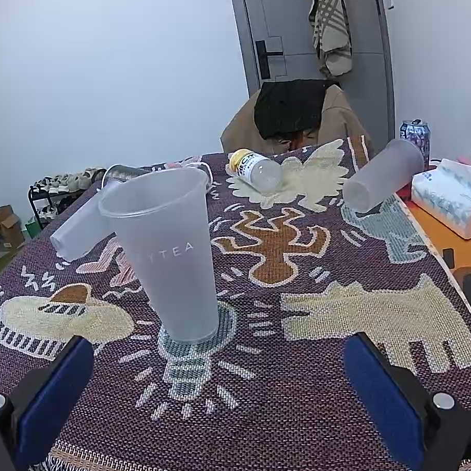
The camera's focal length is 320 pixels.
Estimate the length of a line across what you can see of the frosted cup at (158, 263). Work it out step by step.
True size ≈ 14.1 cm
Edge pixels: (152, 172), (163, 325)
Apparent size = √((163 - 152)² + (325 - 172)²) = 153 px
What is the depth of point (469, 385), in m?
0.180
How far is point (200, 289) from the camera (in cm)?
26.7
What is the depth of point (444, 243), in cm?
35.7
